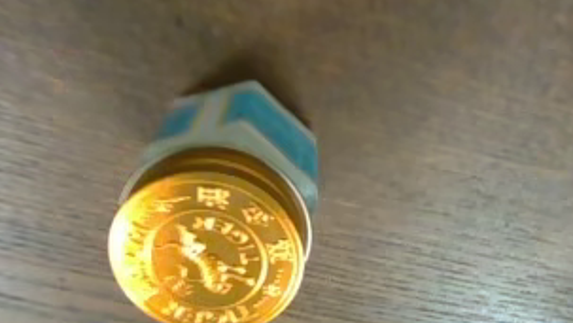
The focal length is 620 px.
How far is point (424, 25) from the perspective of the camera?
15.3 centimetres

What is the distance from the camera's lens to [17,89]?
16.2 centimetres

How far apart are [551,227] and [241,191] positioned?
102 mm

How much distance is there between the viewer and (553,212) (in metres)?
0.17

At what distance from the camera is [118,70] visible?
0.16 meters

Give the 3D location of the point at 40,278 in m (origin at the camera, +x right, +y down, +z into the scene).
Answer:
(-0.075, 0.036, 0.190)

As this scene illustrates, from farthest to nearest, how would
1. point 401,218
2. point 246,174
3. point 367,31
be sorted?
point 401,218 → point 367,31 → point 246,174

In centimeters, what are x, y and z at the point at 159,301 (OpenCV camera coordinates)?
(-2.6, 2.8, 12.5)

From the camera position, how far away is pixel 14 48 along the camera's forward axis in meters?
0.16

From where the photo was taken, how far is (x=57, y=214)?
17.9cm

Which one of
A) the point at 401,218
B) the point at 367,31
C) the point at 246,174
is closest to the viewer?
the point at 246,174

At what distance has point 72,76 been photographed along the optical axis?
0.529ft

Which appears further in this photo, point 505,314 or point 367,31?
point 505,314

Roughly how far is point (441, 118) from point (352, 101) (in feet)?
0.08

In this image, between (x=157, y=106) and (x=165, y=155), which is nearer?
(x=165, y=155)

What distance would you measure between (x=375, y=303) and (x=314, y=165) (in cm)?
6.5

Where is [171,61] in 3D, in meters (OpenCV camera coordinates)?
(-0.030, -0.026, 0.159)

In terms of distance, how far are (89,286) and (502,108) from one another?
0.13m

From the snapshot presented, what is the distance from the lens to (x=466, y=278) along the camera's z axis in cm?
18.2

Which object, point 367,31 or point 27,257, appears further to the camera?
point 27,257

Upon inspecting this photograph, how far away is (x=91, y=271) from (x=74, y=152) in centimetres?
4.1

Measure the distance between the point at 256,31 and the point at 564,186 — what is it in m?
0.09

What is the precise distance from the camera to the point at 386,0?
0.497ft
